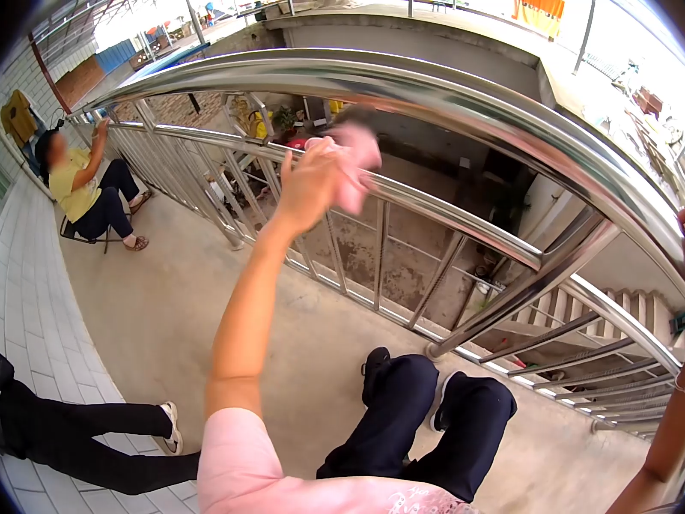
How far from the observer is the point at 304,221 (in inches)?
12.37

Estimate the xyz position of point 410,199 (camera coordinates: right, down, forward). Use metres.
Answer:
(0.090, -0.078, 0.342)

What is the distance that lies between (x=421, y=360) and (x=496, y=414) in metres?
0.208

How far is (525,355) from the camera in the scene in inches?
110.03

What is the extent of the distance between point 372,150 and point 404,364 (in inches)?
15.53

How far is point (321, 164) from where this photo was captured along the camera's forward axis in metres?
0.330

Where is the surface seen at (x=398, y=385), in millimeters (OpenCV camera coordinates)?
(105, 242, 448)

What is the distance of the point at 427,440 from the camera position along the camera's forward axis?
0.740 m

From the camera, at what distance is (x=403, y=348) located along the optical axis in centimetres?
94.7

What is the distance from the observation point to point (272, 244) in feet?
1.037

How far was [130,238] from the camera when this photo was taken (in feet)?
4.305

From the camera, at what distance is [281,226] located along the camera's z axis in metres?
0.317

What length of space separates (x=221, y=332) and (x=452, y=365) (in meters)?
0.901

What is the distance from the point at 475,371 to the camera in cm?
87.3

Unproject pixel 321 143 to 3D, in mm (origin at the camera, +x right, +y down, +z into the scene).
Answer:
(-31, -168, 365)
